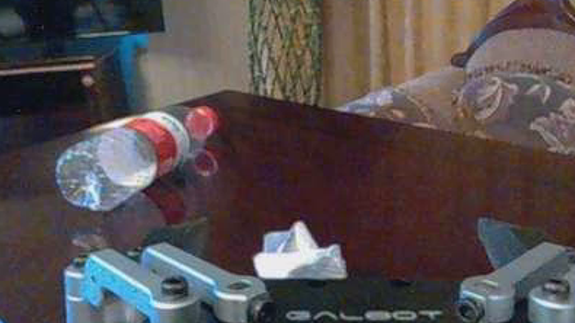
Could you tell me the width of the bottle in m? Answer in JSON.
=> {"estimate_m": 0.054}
